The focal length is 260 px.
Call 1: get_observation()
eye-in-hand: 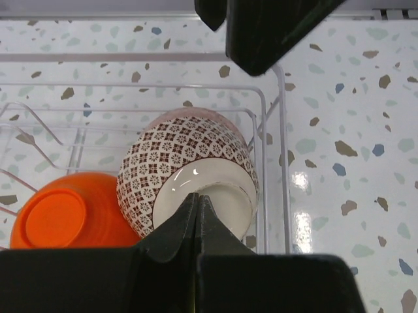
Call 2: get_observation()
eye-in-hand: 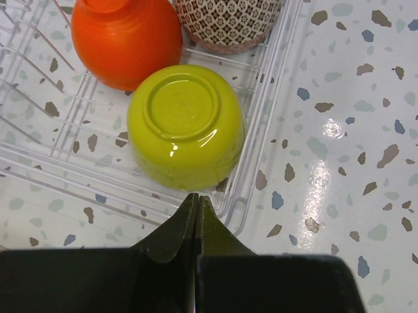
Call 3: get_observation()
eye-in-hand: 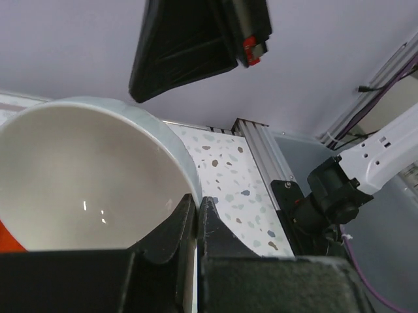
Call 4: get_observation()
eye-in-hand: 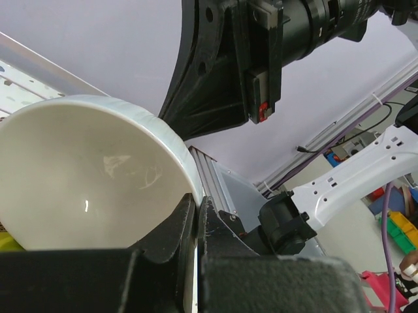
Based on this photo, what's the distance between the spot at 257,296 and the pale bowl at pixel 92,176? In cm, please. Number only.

16.0

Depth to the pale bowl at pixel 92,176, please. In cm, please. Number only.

16.6

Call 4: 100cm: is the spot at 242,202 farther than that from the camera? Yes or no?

No

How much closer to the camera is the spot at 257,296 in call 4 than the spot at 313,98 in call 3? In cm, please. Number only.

62.0

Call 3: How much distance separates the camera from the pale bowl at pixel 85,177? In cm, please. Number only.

16.5

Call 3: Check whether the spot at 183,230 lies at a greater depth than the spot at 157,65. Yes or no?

No

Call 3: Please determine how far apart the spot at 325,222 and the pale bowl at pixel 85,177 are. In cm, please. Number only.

39.3

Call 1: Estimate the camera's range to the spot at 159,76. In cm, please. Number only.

32.7

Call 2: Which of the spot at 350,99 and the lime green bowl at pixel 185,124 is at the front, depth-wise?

lime green bowl at pixel 185,124

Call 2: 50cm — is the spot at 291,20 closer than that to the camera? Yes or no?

Yes

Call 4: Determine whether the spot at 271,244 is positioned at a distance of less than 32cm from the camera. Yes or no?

No

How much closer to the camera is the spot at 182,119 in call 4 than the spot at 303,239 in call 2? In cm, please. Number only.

6.0

